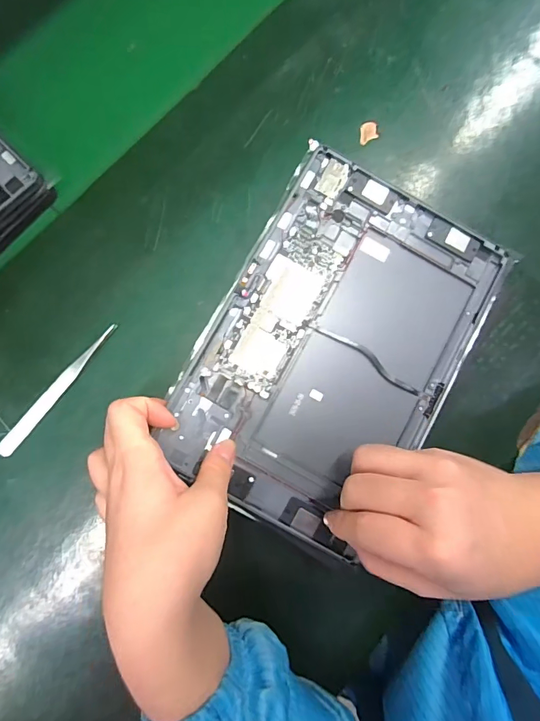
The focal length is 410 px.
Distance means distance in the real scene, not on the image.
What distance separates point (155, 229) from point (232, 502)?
203mm

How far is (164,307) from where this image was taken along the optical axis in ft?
1.01

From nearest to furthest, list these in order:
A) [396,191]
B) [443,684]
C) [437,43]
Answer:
[443,684], [396,191], [437,43]

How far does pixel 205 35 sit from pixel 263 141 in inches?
4.74

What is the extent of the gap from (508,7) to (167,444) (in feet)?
1.49

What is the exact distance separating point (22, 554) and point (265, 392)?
19.8cm

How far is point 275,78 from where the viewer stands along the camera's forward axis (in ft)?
1.07

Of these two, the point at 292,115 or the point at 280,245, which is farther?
the point at 292,115

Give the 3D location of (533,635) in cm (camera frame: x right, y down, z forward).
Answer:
(14.5, 15.1, 22.8)

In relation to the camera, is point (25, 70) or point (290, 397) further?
point (25, 70)

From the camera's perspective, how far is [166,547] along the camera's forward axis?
20.4 centimetres

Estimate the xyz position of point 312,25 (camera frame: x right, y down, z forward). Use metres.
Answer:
(0.034, -0.268, 0.333)

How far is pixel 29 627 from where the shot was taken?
0.28m

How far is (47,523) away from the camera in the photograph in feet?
0.94

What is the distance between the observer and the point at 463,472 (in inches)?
8.90

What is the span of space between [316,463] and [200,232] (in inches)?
7.46

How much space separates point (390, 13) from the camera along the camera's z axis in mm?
345

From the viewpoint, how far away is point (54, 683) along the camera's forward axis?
27.2 cm

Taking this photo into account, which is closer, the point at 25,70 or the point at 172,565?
the point at 172,565

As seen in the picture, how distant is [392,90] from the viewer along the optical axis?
34.1 centimetres

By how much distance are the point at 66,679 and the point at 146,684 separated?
0.407 feet

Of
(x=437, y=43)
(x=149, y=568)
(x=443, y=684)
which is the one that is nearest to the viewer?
(x=149, y=568)

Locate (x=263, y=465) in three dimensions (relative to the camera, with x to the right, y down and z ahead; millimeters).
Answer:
(-4, 71, 281)
